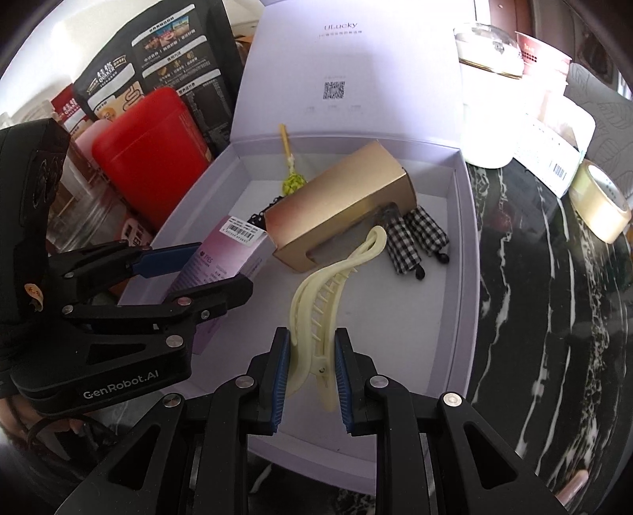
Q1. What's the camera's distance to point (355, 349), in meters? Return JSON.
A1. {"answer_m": 0.15}

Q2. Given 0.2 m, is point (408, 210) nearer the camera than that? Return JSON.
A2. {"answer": true}

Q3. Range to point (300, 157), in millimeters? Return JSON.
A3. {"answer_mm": 214}

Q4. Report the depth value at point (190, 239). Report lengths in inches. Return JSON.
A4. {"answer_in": 8}

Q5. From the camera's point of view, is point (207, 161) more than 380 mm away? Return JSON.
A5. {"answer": false}

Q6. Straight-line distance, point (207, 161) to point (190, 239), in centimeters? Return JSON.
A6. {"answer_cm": 8}

